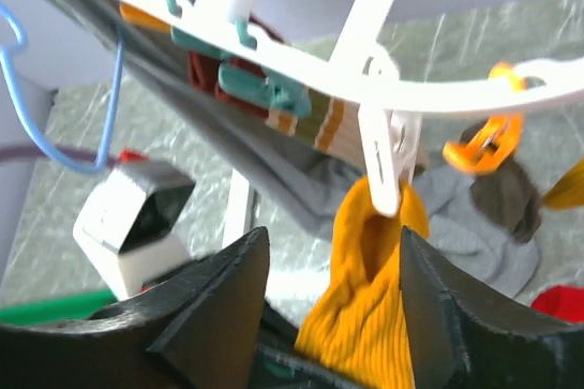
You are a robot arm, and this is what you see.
[request] Printing this photo line by line beginning at the top, would the mustard sock at (354,334) start printing later than the white clip at (389,133)?
[reply] yes
[request] If rows were numbered upward starting from the bottom edge, which of the white clip at (389,133) or the mustard sock at (354,334) would be in a higher-numbered row?
[reply] the white clip
